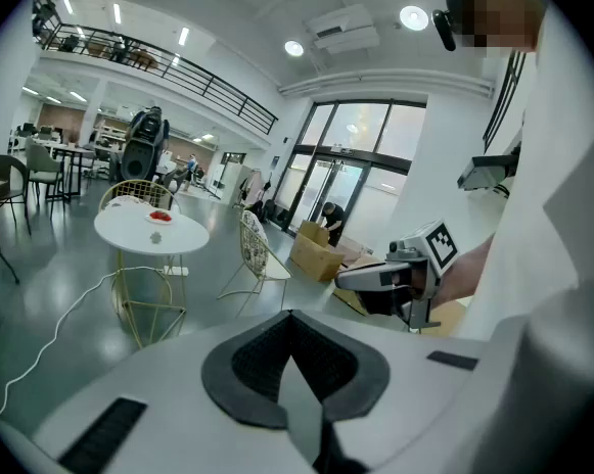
[request] Is point (213, 130) nearer to the camera than the strawberry at (161, 218), or the other way round? Use a full sentence.
[reply] In this photo, of the strawberry at (161, 218) and point (213, 130), the one closer to the camera is the strawberry at (161, 218).
[request] Is point (225, 272) nearer to the camera than point (272, 214), or the other way round? Use a full sentence.
[reply] In this photo, of point (272, 214) and point (225, 272), the one closer to the camera is point (225, 272).
[request] Is point (189, 200) nearer to the camera than point (225, 193), or the other way round? Use a full sentence.
[reply] In this photo, of point (225, 193) and point (189, 200), the one closer to the camera is point (189, 200).
[request] Is point (224, 198) nearer to the camera than point (168, 250), or the other way round? Use a full sentence.
[reply] In this photo, of point (168, 250) and point (224, 198), the one closer to the camera is point (168, 250).
[request] Can you estimate how far point (189, 200) is from the strawberry at (161, 218)? Tell me briefly.
[reply] Straight-line distance, the strawberry at (161, 218) to point (189, 200): 3.91m.
